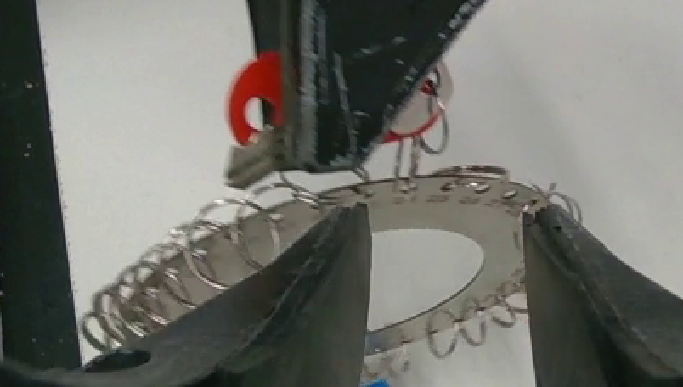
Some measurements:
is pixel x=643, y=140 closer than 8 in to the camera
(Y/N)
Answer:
N.
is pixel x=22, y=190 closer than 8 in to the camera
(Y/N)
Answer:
N.
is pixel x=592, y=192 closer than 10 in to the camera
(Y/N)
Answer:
N.
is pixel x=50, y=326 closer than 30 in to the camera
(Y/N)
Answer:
Y.
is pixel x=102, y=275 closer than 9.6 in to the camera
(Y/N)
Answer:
N.
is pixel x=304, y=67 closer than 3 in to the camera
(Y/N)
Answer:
N.
